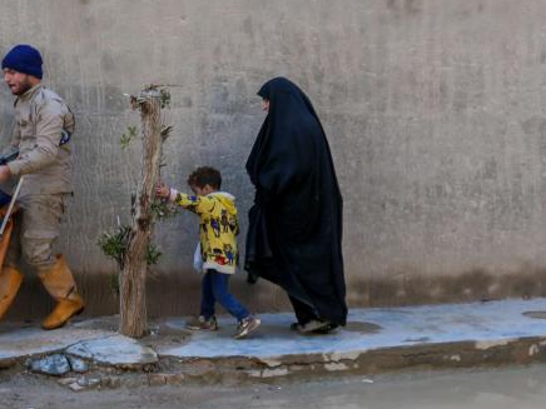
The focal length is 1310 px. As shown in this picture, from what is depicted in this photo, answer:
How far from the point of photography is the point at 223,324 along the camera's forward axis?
8121 mm

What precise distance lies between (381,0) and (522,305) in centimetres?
228

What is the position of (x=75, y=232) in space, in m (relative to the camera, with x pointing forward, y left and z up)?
(8.02, 1.18, -0.17)

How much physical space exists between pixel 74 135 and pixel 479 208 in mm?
2855

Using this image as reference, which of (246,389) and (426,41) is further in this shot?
(426,41)

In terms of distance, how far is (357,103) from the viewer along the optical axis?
8646 mm

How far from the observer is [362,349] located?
746 cm

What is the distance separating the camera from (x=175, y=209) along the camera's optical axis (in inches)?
306

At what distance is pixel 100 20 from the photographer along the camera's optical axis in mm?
7946

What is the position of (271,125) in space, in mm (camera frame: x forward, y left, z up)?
(7861, 8, 466)

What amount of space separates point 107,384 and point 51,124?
1.48 m

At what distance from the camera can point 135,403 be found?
6.73m

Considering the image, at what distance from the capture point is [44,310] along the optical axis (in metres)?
8.02

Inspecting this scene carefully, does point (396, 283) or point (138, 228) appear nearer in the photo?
point (138, 228)

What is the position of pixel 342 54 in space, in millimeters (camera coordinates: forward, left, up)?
(8575, -454, 973)

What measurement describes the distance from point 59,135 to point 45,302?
3.74ft

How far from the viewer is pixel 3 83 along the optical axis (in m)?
7.77

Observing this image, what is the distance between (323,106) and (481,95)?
1.21 meters

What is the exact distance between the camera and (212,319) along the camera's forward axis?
7.94 meters

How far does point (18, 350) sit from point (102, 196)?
4.25ft

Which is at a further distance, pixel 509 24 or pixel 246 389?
pixel 509 24
